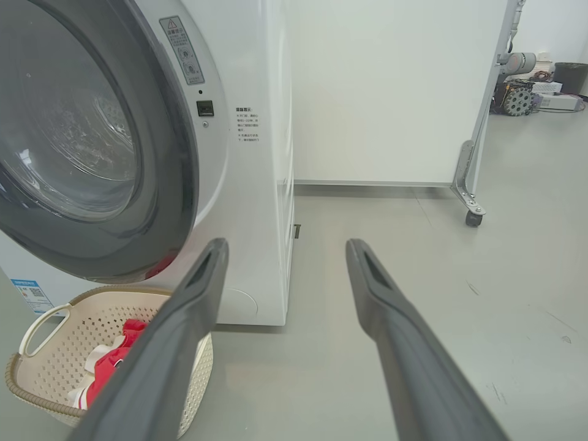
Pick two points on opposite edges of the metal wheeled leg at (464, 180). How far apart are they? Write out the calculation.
Physical span ≈ 25.9 cm
Edges: (460, 152), (472, 226)
Span in the image = √((472 − 460)² + (226 − 152)²) = 75 px
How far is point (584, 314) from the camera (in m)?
0.638
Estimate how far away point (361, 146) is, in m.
1.027
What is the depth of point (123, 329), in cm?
58.4
